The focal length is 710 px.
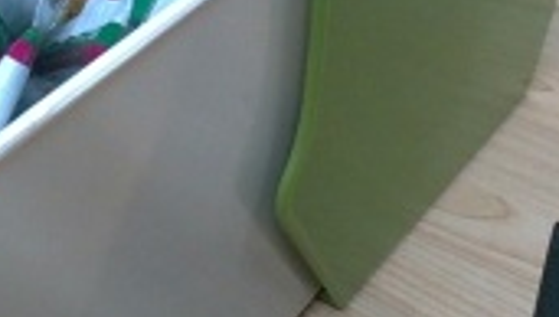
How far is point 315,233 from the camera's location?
15.3 centimetres

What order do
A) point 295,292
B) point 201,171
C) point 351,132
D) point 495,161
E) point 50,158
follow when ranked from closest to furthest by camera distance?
point 50,158
point 201,171
point 351,132
point 295,292
point 495,161

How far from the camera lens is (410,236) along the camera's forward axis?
217mm

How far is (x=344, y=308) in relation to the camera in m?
0.197

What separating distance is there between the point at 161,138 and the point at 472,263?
5.54 inches

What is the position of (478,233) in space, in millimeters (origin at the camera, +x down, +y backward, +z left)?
(23, -218, -58)

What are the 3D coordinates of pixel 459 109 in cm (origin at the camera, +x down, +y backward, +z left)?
(-1.3, -20.4, -4.8)

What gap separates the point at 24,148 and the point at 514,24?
0.556 ft

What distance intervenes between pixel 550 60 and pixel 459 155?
80 millimetres

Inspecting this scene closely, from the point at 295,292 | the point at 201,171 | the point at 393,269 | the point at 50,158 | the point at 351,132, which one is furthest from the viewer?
the point at 393,269

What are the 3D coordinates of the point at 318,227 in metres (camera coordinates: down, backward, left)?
(0.015, -0.154, -0.008)

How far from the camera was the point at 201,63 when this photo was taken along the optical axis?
0.091 meters

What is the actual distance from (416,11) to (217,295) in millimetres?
68

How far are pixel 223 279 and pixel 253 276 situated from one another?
0.017 metres

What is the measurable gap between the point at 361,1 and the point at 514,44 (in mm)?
109

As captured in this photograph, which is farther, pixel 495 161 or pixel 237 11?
pixel 495 161

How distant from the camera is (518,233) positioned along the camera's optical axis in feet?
0.714

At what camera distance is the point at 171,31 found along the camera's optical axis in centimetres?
8.5

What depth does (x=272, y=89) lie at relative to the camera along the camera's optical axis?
0.126m

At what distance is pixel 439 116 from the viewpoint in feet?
0.628

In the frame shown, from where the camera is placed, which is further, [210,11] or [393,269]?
[393,269]

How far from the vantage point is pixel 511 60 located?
0.227 meters

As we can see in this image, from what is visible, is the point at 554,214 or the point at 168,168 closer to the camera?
the point at 168,168
